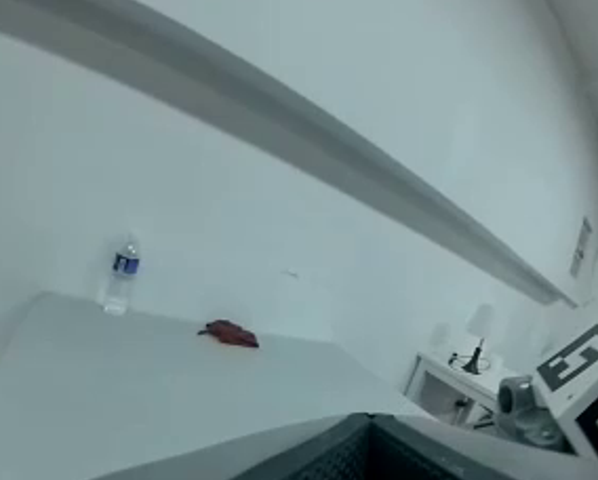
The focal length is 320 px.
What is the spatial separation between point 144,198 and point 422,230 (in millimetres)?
1042

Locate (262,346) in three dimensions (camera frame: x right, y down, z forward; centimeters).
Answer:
(-11.8, 32.3, 94.9)

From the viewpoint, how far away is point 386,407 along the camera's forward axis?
0.785m

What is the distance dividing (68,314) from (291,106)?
0.785 metres

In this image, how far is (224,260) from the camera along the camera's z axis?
949 mm

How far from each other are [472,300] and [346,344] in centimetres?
86.6

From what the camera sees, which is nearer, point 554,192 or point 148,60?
point 148,60

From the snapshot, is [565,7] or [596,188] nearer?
[565,7]

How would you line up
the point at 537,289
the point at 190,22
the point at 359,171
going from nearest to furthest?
the point at 190,22
the point at 359,171
the point at 537,289

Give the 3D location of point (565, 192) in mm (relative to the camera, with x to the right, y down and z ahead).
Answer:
(1817, -368, 1729)

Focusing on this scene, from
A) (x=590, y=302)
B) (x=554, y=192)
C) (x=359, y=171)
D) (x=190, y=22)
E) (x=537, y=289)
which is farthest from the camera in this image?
(x=590, y=302)

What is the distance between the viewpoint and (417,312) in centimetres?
138.0

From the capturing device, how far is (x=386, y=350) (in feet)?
4.362

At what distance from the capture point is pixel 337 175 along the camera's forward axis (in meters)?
1.058

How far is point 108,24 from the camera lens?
0.673 metres

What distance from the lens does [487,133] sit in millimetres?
1199

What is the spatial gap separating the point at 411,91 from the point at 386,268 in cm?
67.2

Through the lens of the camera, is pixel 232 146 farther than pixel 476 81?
No

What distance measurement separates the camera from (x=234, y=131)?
887 millimetres

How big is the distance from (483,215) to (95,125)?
1436 millimetres

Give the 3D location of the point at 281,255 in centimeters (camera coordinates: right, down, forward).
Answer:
(-5.8, 5.0, 102.8)

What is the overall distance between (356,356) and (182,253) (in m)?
0.810

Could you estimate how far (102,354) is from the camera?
604mm
